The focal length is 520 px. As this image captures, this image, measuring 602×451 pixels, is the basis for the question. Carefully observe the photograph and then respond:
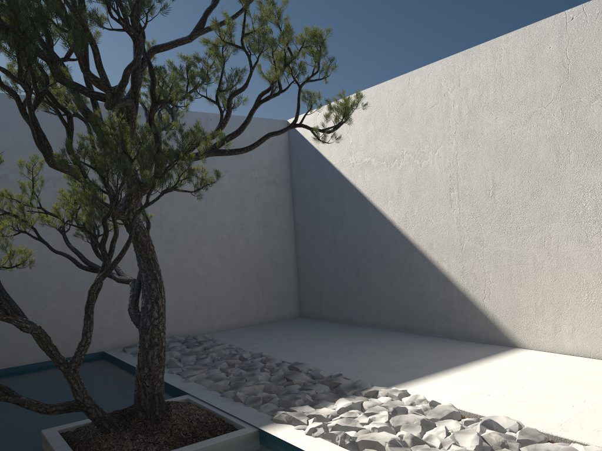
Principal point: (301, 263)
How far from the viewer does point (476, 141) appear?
483 centimetres

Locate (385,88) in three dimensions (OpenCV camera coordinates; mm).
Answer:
(923, -1915, 5690)

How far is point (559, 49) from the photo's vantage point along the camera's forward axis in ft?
13.6

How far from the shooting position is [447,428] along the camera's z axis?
9.06 ft

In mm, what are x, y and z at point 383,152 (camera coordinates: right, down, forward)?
(919, -1228, 5788)

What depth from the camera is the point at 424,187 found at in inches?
211

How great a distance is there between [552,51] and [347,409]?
10.8ft

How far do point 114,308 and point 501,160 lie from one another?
4301 mm

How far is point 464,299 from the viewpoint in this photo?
508 cm

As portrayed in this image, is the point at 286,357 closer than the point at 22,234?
Yes

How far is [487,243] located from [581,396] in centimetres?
186

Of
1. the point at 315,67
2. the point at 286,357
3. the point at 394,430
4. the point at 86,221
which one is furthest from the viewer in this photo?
the point at 286,357

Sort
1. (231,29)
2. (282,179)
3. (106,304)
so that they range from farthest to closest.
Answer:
(282,179) > (106,304) > (231,29)

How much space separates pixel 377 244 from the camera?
599 centimetres

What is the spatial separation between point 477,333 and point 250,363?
218 centimetres

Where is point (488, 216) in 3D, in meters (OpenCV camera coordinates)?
(1.72, -0.43, 4.79)

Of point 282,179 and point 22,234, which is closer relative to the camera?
point 22,234

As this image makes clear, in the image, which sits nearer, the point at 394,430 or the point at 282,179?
the point at 394,430

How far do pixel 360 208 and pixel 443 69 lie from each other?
1799mm

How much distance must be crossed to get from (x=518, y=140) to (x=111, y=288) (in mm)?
4427

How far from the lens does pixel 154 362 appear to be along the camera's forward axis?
300 cm

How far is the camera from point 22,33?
2043mm

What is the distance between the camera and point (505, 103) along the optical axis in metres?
4.56
